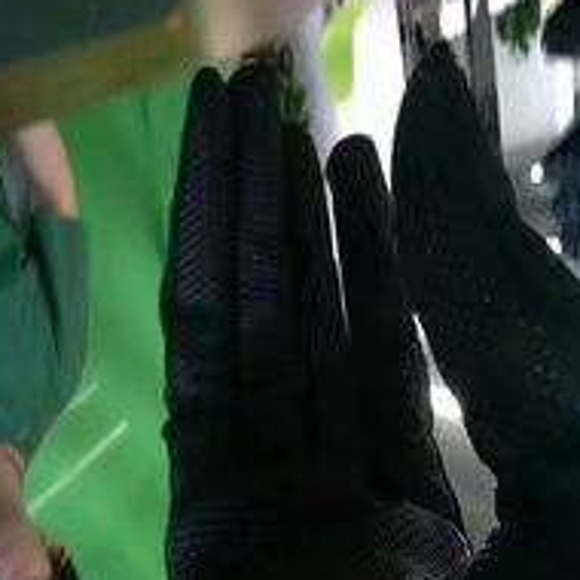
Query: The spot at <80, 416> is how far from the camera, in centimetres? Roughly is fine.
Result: 116 cm
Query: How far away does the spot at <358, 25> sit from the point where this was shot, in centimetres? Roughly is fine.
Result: 270 cm
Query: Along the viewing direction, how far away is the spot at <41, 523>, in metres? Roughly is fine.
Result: 1.13 m
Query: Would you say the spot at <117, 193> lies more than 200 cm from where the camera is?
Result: No
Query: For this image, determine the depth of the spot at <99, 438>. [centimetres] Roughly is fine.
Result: 120 cm
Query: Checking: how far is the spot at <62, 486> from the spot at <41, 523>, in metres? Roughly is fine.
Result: 0.08 m
